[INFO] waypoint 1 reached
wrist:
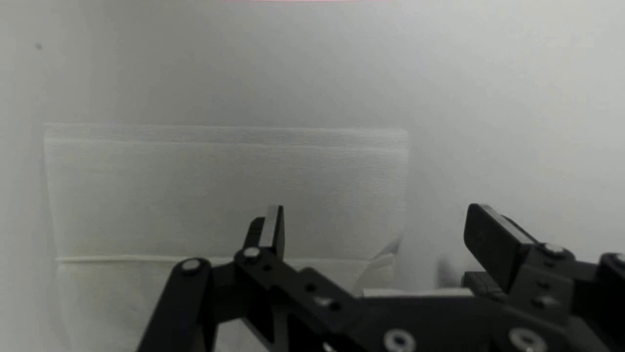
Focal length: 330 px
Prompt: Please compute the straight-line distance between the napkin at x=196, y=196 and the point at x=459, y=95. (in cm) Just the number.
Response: 15

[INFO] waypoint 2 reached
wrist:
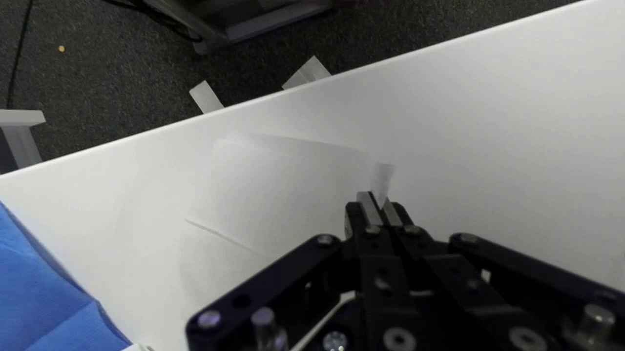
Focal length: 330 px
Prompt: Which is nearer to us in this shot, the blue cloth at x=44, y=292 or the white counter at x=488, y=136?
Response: white counter

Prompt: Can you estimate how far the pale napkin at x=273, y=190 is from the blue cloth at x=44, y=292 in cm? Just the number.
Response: 26

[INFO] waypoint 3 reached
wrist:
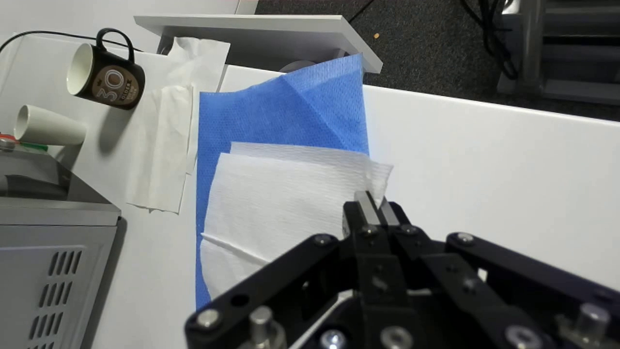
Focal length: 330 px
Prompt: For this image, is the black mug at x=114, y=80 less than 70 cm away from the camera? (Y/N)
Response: Y.

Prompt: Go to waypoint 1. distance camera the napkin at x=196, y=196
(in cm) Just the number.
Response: 18

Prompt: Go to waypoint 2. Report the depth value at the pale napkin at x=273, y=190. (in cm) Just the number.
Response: 32

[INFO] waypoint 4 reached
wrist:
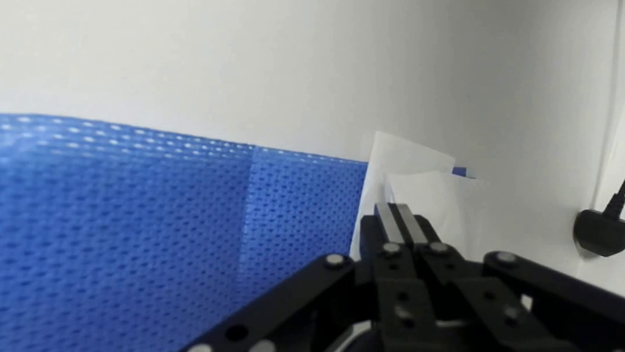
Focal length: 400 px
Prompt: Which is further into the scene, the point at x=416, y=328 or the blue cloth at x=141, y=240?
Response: blue cloth at x=141, y=240

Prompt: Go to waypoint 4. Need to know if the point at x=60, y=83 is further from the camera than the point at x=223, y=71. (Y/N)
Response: N.

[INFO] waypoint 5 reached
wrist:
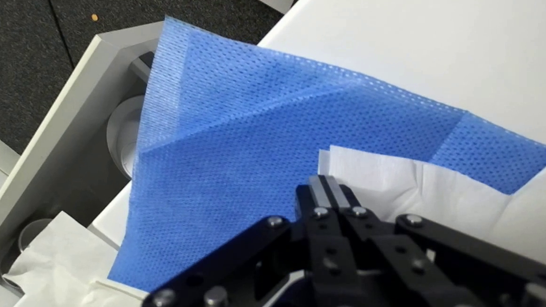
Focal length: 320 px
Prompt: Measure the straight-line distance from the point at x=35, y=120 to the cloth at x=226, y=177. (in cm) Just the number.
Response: 142

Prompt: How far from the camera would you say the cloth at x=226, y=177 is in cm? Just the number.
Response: 25

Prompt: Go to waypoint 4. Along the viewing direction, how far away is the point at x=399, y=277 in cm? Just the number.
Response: 11

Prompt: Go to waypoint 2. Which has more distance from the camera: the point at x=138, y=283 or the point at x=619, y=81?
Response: point at x=138, y=283

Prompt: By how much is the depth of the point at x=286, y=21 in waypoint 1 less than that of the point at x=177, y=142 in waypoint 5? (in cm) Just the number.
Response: 6

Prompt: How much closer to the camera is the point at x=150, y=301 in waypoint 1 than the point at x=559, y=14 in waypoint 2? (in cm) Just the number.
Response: 8

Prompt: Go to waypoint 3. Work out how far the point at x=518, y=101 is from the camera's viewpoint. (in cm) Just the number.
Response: 104

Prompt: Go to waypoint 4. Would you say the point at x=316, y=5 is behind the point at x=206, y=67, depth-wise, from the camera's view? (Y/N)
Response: Y.

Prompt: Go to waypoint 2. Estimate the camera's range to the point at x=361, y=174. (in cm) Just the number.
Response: 31

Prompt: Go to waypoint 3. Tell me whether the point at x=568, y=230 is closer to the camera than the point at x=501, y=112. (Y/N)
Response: Y.

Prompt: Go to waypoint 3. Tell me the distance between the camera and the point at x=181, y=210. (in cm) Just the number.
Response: 48

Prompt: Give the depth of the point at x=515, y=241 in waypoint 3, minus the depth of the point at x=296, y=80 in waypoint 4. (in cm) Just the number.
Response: 8

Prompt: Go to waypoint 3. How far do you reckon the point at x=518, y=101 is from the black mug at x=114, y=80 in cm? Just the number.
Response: 110

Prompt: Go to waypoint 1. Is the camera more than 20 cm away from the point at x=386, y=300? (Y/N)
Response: N.

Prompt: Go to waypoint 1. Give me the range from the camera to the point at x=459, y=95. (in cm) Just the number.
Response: 18

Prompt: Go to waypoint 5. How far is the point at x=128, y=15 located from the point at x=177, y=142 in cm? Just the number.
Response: 104

